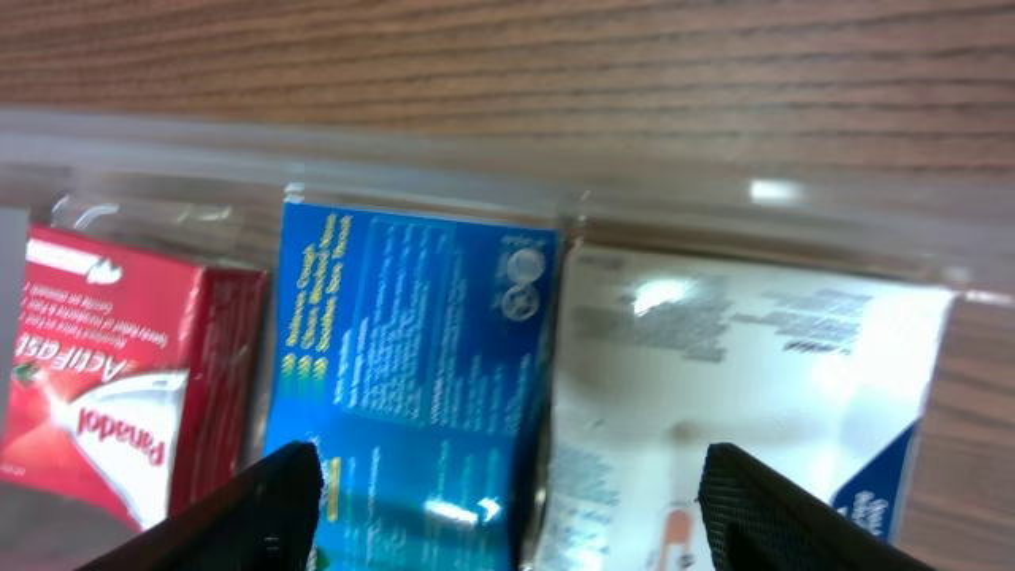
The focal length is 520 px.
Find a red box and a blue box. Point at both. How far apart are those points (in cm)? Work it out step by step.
Red box: at (135, 343), depth ≈ 15.9 cm
Blue box: at (417, 292), depth ≈ 13.7 cm
Offset across the image ≈ 9.3 cm
Depth offset = 15.9 − 13.7 = 2.2 cm
Total distance = √(offset across the image² + depth offset²) = √(9.3² + 2.2²) = 9.6 cm
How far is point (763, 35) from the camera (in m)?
0.151
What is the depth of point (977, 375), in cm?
14.4
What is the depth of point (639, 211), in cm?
16.1
